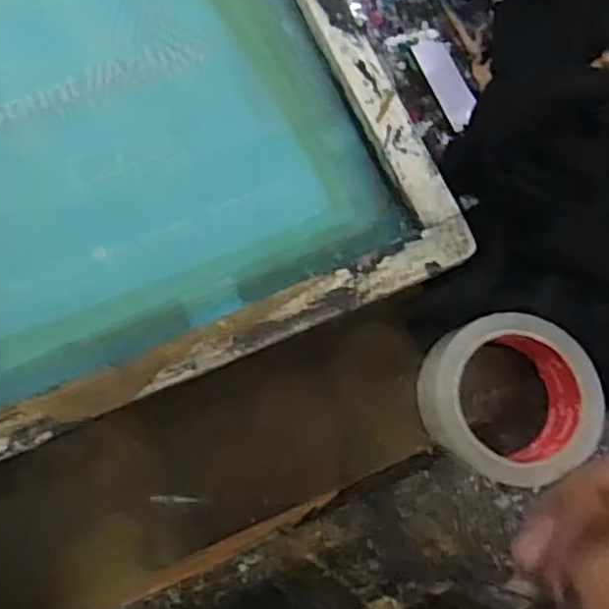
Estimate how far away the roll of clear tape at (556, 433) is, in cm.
42.4
